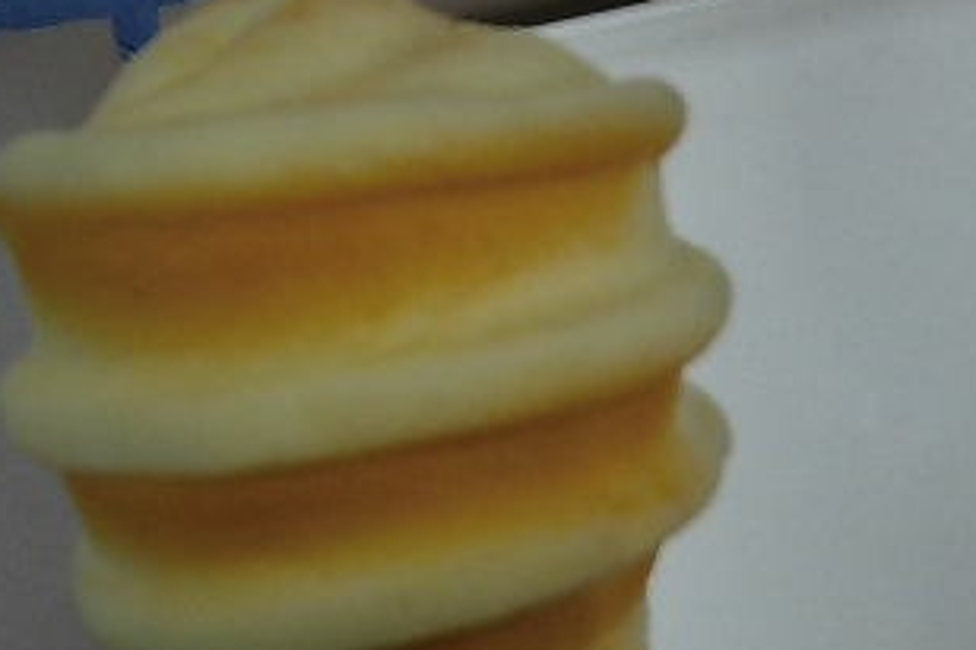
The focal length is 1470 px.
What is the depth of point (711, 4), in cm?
31.3
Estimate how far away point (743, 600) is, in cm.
35.9
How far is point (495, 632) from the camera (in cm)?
11.3
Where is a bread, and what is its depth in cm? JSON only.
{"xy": [372, 305], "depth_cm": 10.5}
